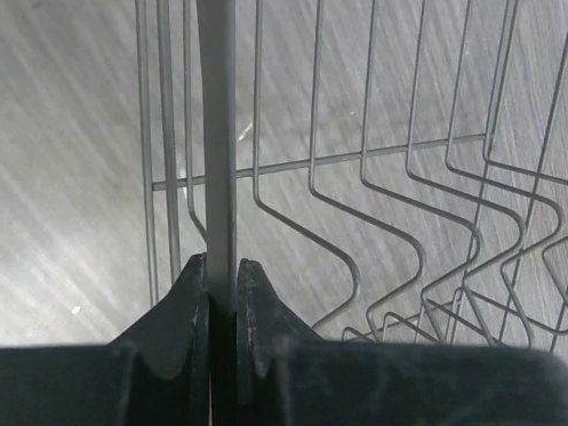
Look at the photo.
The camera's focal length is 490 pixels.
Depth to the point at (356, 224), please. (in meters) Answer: Around 0.299 m
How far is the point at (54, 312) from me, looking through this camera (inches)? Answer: Around 8.8 in
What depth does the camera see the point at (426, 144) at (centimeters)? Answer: Around 30.0 cm
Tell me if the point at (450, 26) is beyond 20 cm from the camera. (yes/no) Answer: Yes
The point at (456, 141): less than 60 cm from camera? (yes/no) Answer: Yes
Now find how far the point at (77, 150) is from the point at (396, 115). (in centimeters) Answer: Around 17.5 cm
